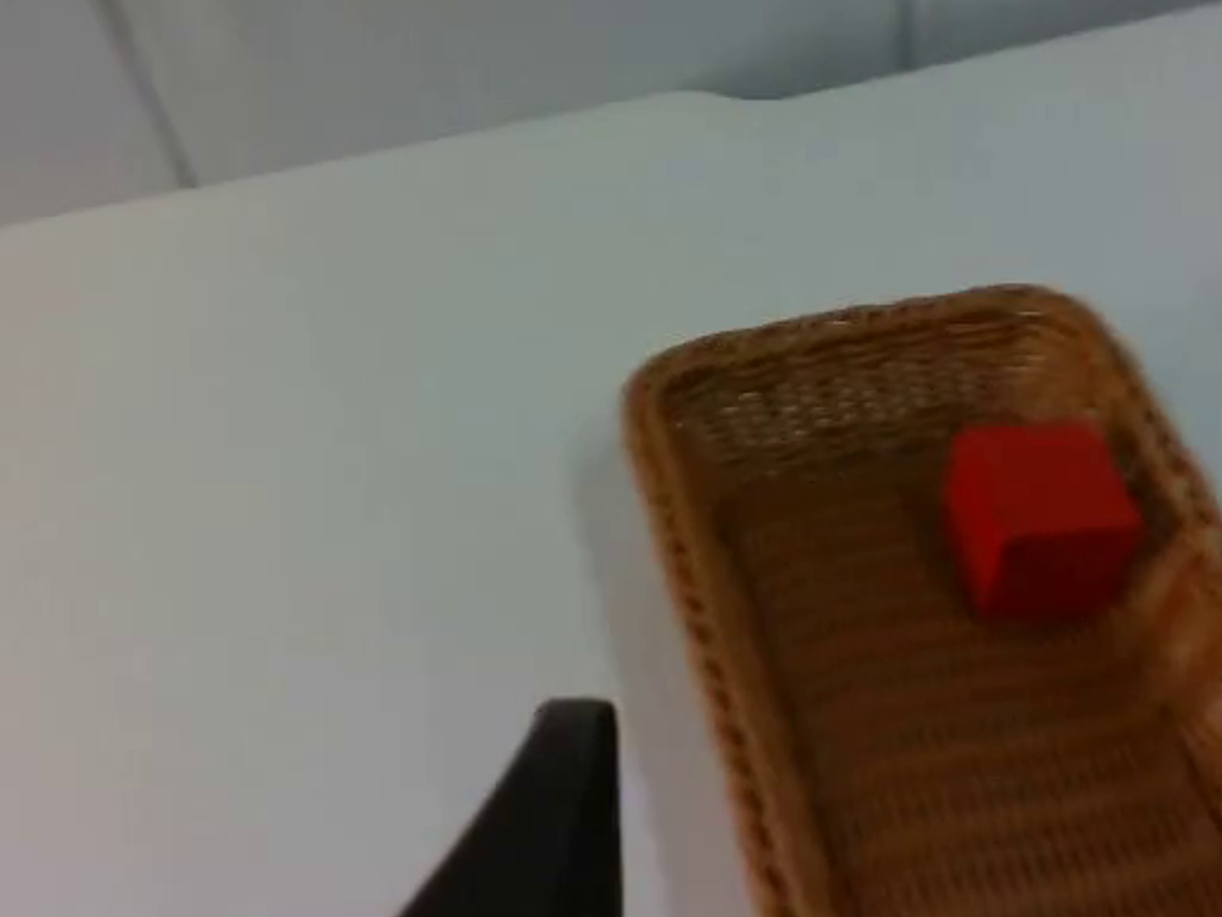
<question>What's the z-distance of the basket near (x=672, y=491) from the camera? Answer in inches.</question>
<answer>In this image, the depth of the basket near (x=672, y=491) is roughly 20.4 in.</answer>
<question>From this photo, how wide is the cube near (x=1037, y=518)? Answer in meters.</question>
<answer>In reality, the cube near (x=1037, y=518) is 0.069 m wide.</answer>
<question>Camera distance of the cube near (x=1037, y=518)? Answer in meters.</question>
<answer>In this image, the depth of the cube near (x=1037, y=518) is roughly 0.497 m.</answer>
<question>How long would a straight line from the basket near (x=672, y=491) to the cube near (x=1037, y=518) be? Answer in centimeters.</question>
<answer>The 3D distance between the basket near (x=672, y=491) and the cube near (x=1037, y=518) comes to 12.5 cm.</answer>
